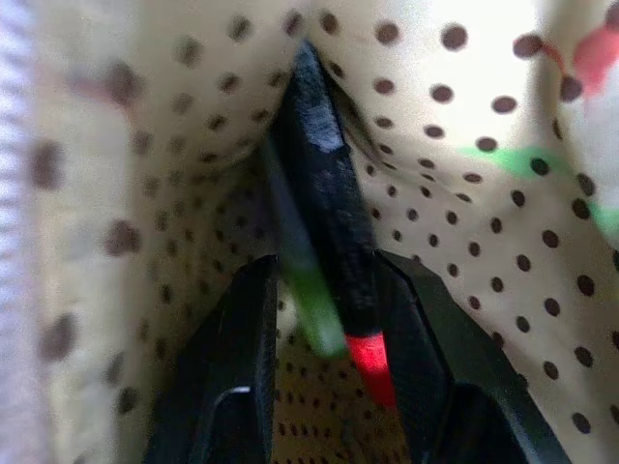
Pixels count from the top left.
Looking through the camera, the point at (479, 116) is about eight centimetres away.
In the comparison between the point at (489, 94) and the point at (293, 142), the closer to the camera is the point at (489, 94).
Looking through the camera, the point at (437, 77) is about seven centimetres away.
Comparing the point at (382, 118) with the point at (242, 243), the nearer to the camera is the point at (382, 118).
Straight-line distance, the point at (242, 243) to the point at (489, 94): eight centimetres.
